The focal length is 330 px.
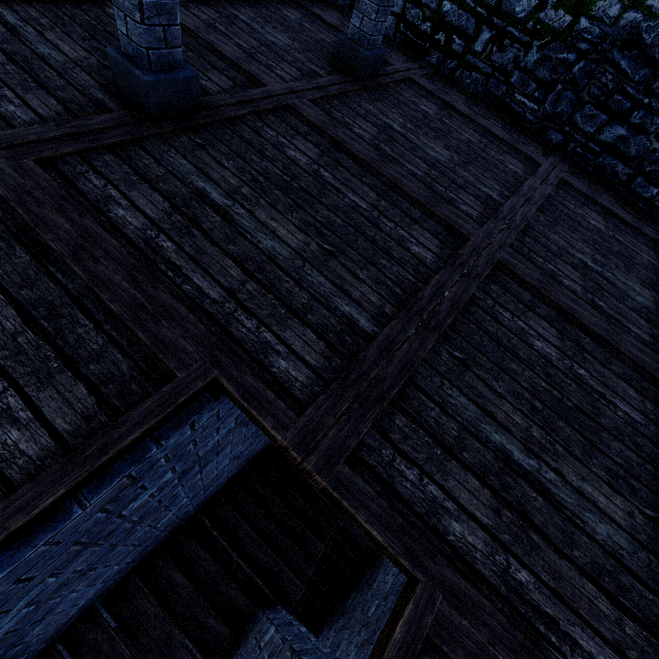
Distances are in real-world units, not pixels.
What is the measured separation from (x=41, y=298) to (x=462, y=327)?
113 inches

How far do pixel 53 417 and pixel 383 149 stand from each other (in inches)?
161

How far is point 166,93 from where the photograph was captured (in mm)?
2895

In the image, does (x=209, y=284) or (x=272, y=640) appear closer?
(x=209, y=284)

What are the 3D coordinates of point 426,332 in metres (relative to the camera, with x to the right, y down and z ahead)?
(0.75, 0.02, 2.54)

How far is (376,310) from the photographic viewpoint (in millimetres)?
2561

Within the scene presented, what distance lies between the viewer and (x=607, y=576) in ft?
6.37

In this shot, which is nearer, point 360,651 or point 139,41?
point 139,41

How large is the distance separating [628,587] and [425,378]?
1.64 meters

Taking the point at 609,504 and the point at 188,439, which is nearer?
the point at 188,439

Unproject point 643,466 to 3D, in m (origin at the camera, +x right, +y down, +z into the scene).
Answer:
(2.35, 1.03, 2.47)

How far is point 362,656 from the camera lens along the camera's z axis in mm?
6312

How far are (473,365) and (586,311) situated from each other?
1.72m

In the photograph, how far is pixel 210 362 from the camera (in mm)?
1926

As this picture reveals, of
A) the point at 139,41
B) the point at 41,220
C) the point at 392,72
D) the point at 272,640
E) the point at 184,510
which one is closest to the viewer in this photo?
the point at 41,220

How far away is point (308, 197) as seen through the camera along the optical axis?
10.1 ft

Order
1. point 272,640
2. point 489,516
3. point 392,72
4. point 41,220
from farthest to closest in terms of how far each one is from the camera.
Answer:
point 392,72 → point 272,640 → point 41,220 → point 489,516

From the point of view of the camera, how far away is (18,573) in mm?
1436

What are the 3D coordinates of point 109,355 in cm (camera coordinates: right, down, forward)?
(-121, 15, 182)

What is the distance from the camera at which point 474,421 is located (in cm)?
226

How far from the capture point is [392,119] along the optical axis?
458 cm

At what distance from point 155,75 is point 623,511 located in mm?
4817

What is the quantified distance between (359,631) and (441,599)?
7463 millimetres
